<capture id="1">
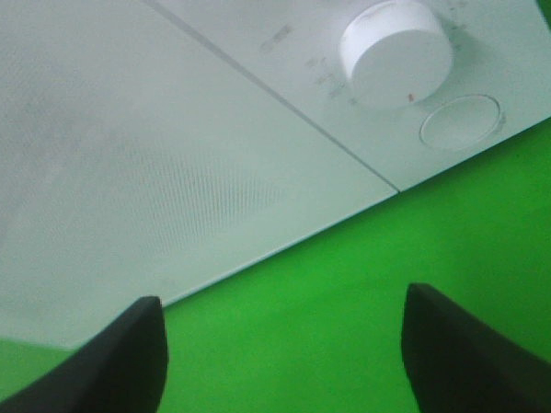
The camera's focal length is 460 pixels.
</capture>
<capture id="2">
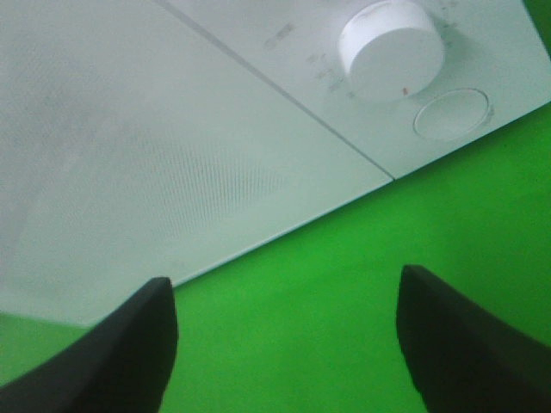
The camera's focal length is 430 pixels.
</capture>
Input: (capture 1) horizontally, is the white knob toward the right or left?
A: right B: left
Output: A
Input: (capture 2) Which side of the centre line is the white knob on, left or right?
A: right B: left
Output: A
